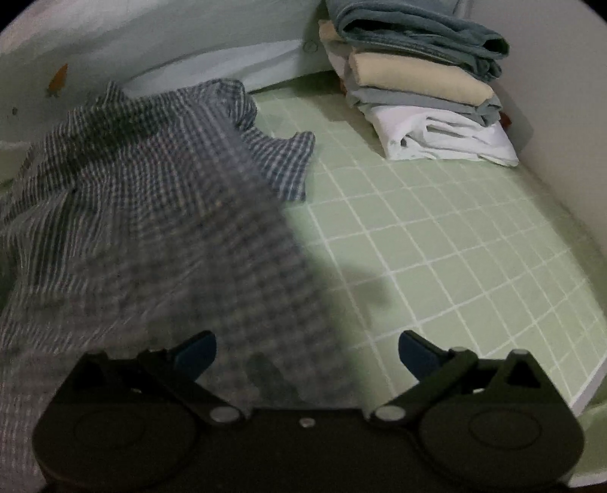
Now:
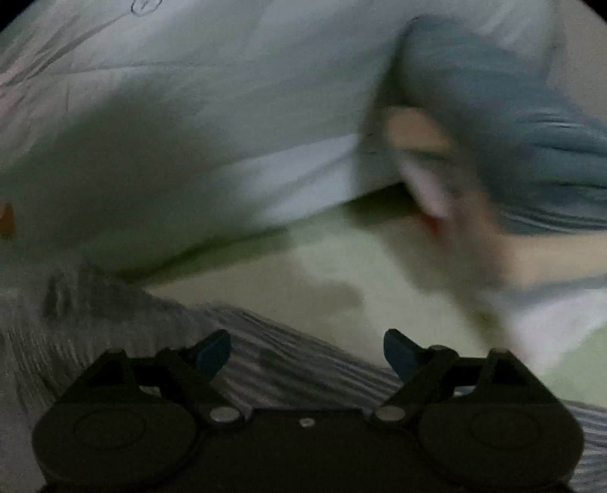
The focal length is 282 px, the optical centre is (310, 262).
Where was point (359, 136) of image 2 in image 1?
[304, 40]
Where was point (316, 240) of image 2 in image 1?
[273, 103]
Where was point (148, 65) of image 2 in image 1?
out of view
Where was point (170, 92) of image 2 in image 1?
out of view
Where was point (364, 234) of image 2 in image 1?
[306, 102]
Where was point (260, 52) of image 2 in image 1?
out of view
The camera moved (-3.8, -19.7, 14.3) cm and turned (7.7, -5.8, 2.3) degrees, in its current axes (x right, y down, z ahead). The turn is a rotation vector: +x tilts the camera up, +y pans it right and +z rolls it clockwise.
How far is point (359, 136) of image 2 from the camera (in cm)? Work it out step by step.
Same point in image 1: (304, 40)
Lens distortion: too large to triangulate
Depth ≈ 27.6 cm
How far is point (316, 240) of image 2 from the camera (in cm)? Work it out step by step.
Same point in image 1: (273, 103)
Lens distortion: too large to triangulate
Depth ≈ 35.0 cm
